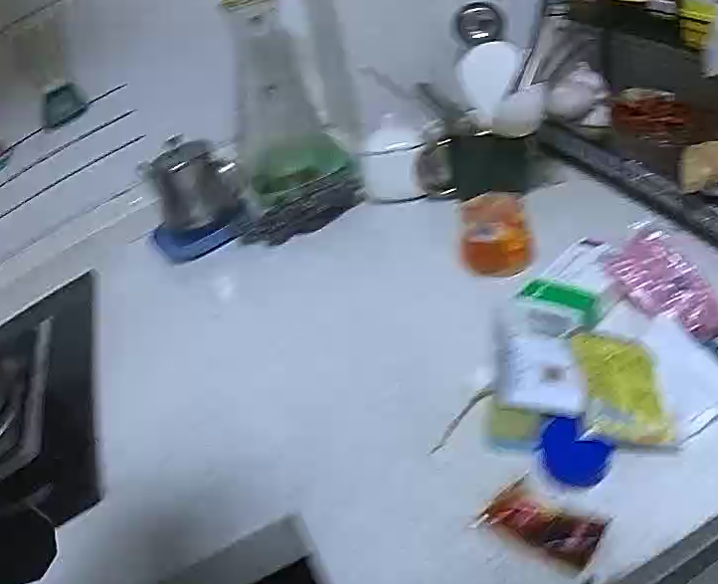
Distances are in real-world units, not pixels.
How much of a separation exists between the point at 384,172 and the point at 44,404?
1.352ft

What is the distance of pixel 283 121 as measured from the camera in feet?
2.254

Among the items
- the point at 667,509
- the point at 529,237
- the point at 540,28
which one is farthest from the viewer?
the point at 540,28

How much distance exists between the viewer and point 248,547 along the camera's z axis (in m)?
0.356

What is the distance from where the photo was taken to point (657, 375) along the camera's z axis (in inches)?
14.58

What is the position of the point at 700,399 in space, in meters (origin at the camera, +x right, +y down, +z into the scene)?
(0.223, 0.063, 0.348)

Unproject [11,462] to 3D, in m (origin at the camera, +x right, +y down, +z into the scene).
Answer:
(-0.319, 0.124, 0.466)

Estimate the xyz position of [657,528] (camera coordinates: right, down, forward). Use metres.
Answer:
(0.161, 0.125, 0.280)

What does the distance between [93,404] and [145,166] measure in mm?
365

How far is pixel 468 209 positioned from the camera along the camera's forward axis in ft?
1.664

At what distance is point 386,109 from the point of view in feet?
2.259

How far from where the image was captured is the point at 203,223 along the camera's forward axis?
68.3 centimetres

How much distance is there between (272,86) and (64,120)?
0.273m

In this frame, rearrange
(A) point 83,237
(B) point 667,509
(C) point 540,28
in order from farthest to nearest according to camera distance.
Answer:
1. (A) point 83,237
2. (C) point 540,28
3. (B) point 667,509

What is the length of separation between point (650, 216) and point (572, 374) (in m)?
0.278

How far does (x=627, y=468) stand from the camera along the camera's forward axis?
0.319m

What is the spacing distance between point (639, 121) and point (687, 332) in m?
0.282

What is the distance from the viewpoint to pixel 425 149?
62.8 centimetres

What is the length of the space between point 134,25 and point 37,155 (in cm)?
19.4

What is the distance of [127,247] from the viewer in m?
0.775

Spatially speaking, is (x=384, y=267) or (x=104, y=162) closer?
(x=384, y=267)

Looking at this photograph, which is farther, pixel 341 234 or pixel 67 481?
pixel 341 234

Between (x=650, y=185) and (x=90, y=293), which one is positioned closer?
(x=650, y=185)
